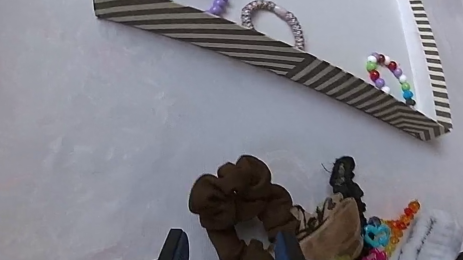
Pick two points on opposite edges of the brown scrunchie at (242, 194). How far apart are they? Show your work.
True size: about 5.1 cm
Opposite edges: (209, 235), (284, 189)
Size in the image = sqrt((284 - 209)^2 + (235 - 189)^2) = 88 px
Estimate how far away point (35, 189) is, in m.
0.144
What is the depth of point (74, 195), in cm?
15.2
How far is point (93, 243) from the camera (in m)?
0.150
